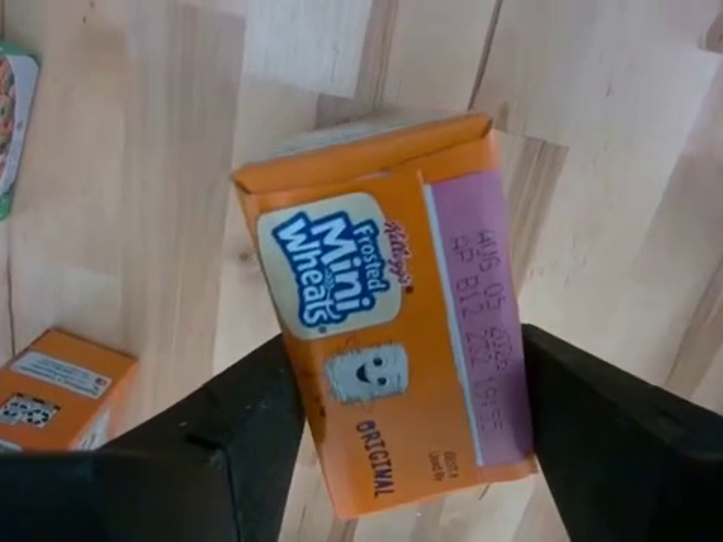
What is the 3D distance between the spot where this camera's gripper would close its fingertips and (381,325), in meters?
0.03

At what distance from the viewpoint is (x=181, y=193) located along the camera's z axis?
0.20 m

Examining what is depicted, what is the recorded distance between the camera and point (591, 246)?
0.21 meters

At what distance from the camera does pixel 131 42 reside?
184 millimetres

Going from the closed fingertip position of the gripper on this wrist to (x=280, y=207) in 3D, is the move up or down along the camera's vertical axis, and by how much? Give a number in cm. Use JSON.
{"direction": "up", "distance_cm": 2.8}

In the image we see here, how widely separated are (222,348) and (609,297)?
17.7cm

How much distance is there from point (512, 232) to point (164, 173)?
0.479 ft

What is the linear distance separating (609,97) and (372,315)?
155 millimetres

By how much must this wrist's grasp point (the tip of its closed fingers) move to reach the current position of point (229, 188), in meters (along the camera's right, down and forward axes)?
(-0.067, -0.052, 0.095)

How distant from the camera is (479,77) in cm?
18.5

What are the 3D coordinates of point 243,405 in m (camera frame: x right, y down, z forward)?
(-0.017, 0.019, 0.070)

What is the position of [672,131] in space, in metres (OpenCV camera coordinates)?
(0.122, -0.055, 0.189)

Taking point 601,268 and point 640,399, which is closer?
point 640,399

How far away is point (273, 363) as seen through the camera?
0.09 m

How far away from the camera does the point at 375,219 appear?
81 mm

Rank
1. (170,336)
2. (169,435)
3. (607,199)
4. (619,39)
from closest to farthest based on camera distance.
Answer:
(169,435) < (619,39) < (607,199) < (170,336)

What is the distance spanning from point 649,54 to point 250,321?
0.19 metres

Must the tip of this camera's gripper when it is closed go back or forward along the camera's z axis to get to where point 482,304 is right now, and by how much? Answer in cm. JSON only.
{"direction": "back", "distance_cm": 2.3}

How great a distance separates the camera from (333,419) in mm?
92

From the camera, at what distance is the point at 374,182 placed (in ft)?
0.26

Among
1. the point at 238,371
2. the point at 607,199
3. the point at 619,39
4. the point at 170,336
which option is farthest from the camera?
the point at 170,336

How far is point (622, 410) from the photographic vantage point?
0.07m

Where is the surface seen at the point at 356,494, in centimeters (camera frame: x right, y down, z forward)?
(-0.1, 4.4, 9.7)

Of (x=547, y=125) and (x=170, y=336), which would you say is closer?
(x=547, y=125)

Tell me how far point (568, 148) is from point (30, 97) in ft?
0.69

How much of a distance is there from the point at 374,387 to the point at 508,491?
0.21 m

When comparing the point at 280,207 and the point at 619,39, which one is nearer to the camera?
the point at 280,207
